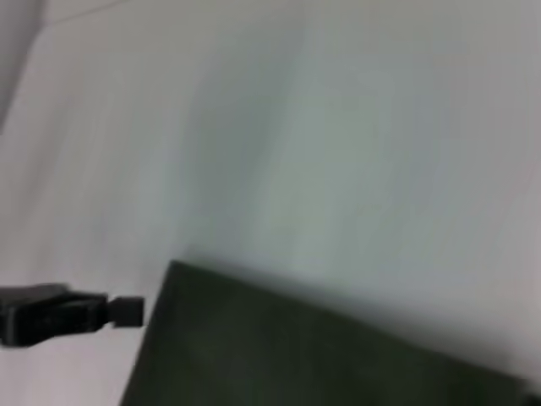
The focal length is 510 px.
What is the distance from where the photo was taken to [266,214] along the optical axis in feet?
1.211

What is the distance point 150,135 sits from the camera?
19.47 inches

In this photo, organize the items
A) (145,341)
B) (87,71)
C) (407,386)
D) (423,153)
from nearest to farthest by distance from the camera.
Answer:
(407,386) < (423,153) < (145,341) < (87,71)

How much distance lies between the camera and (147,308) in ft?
1.364

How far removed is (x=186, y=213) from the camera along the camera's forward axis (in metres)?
0.425

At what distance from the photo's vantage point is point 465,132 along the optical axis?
0.295 metres

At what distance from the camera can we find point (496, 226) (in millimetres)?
267

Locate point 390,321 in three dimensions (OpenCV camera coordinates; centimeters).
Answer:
(6.4, 6.5, 28.6)

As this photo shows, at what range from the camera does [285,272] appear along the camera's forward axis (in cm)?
34.3

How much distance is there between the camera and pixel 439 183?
0.294 meters

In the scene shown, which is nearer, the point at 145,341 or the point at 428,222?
the point at 428,222

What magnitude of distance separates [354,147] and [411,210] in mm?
63

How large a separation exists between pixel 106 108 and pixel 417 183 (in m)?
0.384

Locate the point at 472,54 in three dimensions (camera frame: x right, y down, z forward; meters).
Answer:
(0.117, -0.090, 0.308)

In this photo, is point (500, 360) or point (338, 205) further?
point (338, 205)

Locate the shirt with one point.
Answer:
[296,354]

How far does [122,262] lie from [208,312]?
0.153 metres

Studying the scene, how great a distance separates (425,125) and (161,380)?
24.0 cm
